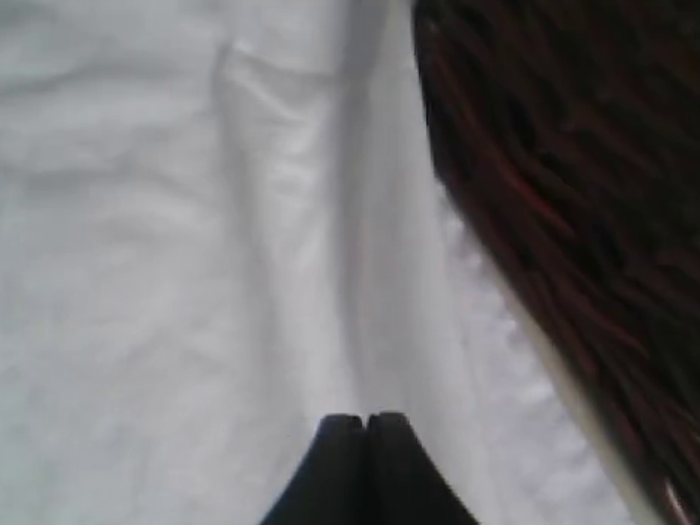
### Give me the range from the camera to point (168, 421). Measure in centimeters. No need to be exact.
approximately 19 centimeters

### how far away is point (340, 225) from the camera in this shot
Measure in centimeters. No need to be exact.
approximately 21 centimeters

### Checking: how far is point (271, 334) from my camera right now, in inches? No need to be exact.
approximately 8 inches

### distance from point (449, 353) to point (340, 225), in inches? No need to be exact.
approximately 2 inches

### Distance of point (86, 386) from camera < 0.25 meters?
yes

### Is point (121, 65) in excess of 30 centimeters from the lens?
no

